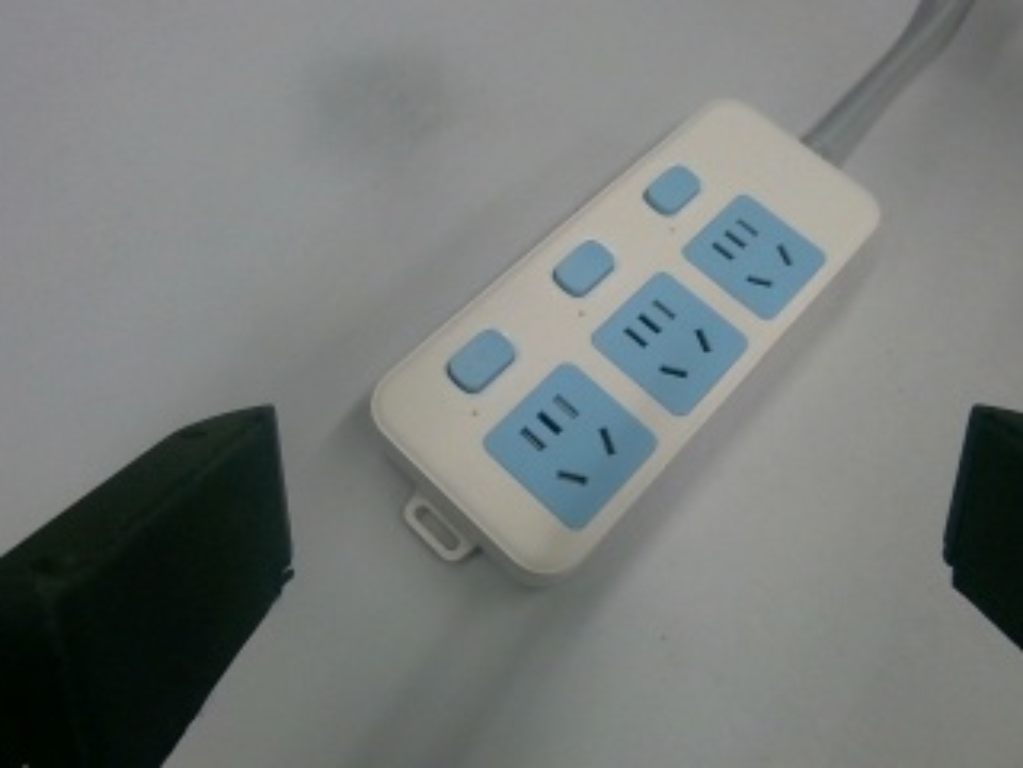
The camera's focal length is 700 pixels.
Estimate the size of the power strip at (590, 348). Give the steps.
True size ≈ 17.4 cm
Endpoints: (423, 535), (783, 135)
Size in pixels = √((783 − 423)² + (535 − 135)²) = 538 px
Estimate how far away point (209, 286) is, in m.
0.223
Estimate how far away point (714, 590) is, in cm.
20.1
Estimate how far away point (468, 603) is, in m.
0.193
